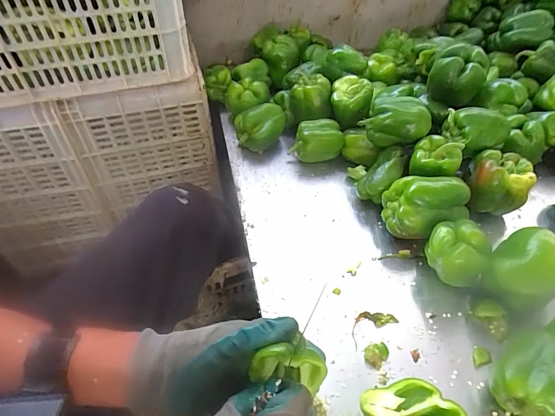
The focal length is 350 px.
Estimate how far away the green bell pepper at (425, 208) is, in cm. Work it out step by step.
Edges: (380, 212), (469, 212)
Physical span ~ 13.9 cm
Apparent span = 469 - 380 = 89 px
Depth = focal length * physical span / apparent span = 350 * 13.9 / 89 = 54.7 cm
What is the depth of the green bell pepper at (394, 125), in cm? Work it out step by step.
Edges: (358, 122), (431, 122)
Physical span ~ 12.9 cm
Apparent span = 431 - 358 = 73 px
Depth = focal length * physical span / apparent span = 350 * 12.9 / 73 = 61.8 cm
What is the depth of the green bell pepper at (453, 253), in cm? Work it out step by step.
Edges: (459, 219), (459, 287)
Physical span ~ 9.6 cm
Apparent span = 287 - 219 = 68 px
Depth = focal length * physical span / apparent span = 350 * 9.6 / 68 = 49.4 cm
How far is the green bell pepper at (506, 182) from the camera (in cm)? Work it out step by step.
Edges: (466, 180), (537, 180)
Physical span ~ 11.6 cm
Apparent span = 537 - 466 = 71 px
Depth = focal length * physical span / apparent span = 350 * 11.6 / 71 = 57.2 cm
